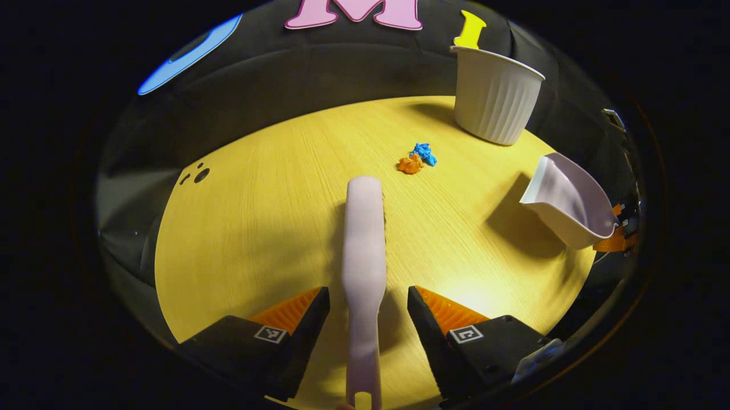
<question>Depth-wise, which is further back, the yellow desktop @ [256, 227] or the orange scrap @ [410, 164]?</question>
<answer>The orange scrap, by depth.</answer>
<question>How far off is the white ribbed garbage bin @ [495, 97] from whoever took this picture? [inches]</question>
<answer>The depth is 8.3 in.</answer>
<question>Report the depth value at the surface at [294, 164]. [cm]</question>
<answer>The depth is 27.8 cm.</answer>
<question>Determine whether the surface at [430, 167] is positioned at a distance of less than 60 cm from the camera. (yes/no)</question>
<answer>yes</answer>
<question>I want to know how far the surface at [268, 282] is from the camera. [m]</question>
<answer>Depth: 0.165 m.</answer>
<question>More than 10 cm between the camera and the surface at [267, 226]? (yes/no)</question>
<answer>yes</answer>
